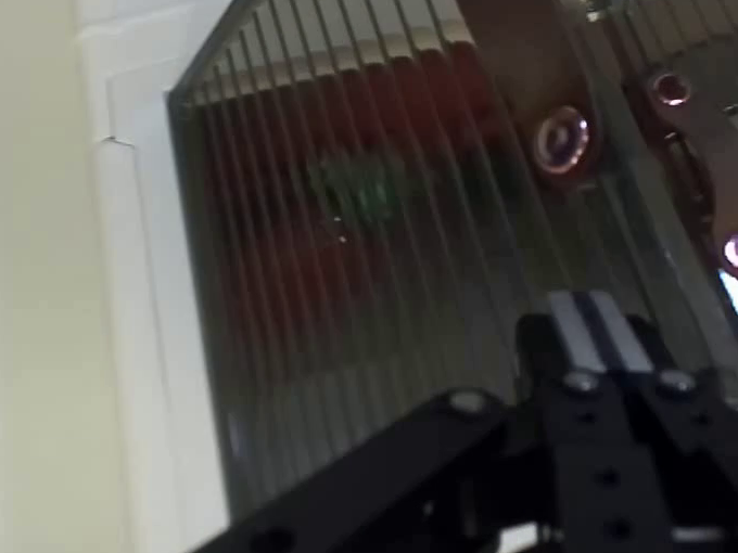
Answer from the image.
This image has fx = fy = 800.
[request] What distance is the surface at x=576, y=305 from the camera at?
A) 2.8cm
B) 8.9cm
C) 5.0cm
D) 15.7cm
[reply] D
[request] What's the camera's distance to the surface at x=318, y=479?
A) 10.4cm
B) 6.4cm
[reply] A
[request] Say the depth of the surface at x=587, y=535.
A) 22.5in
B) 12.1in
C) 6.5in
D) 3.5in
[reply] D
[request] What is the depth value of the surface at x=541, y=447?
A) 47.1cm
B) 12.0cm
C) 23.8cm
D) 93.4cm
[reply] B
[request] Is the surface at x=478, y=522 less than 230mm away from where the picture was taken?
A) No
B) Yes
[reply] B
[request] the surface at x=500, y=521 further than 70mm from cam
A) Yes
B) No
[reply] A
